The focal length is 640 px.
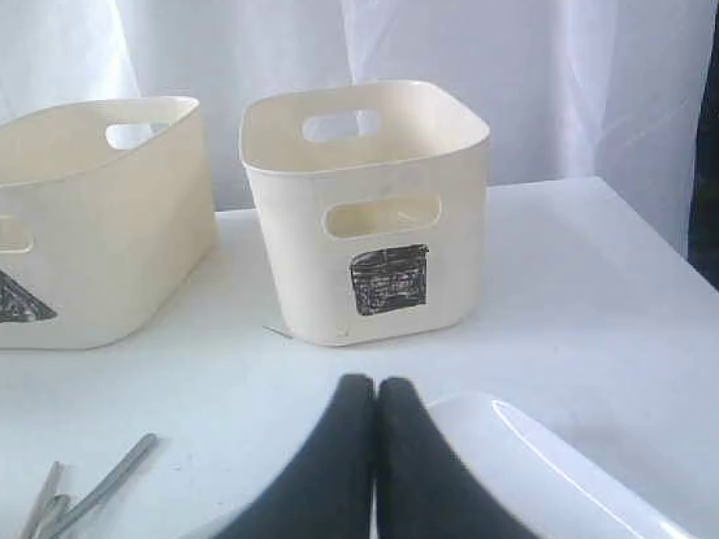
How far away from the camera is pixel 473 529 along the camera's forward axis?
0.07m

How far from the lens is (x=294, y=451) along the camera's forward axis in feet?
1.30

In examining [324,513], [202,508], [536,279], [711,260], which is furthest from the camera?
[711,260]

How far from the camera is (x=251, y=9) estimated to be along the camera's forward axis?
695mm

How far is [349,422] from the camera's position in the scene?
9.8 cm

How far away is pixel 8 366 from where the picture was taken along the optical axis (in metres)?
0.53

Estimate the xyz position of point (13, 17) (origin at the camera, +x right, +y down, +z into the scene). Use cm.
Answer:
(-37.7, -27.6, 70.7)

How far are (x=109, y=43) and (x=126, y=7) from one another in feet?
0.15

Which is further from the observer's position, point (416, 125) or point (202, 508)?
point (416, 125)

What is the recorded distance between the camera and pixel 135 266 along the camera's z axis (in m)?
0.51

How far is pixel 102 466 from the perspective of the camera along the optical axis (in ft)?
1.34

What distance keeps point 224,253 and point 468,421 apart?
14.34 inches

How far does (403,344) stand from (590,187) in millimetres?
347

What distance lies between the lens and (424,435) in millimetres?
93

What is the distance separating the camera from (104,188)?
461 mm

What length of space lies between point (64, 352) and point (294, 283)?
0.703 ft

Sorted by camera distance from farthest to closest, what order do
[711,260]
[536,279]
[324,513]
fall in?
1. [711,260]
2. [536,279]
3. [324,513]

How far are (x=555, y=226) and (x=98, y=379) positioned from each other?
433mm

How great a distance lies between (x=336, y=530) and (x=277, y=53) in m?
0.71

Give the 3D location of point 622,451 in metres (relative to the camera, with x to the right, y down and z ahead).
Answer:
(0.148, 0.102, 0.364)

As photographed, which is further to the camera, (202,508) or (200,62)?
(200,62)

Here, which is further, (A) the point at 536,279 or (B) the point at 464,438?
(A) the point at 536,279

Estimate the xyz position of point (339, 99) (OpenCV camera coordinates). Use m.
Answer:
(-0.019, -0.165, 0.618)
